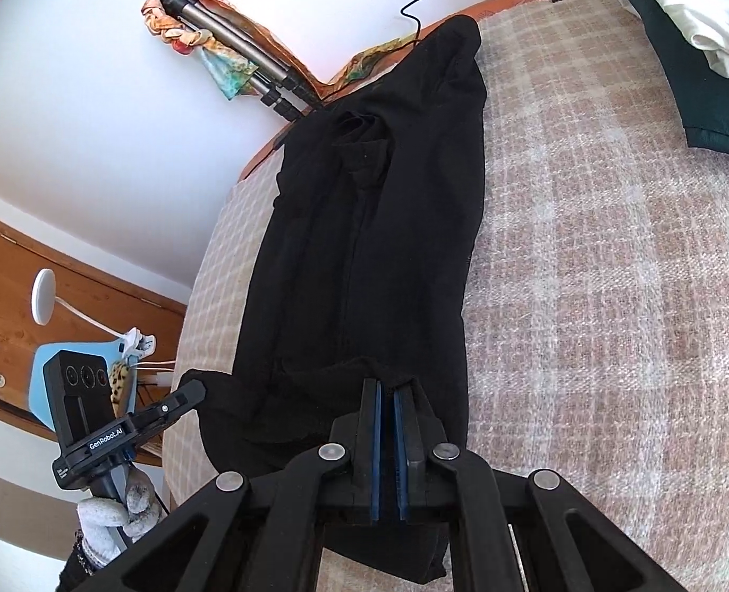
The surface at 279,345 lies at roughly 232 mm from the camera.
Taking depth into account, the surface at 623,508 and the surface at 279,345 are 224 mm apart.
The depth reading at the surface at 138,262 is 1346 mm.
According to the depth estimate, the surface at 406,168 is 185 mm from the camera.
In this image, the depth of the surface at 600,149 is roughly 116 mm.
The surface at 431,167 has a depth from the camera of 176 mm.
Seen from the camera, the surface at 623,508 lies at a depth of 67 mm.
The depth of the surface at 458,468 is 70 mm.
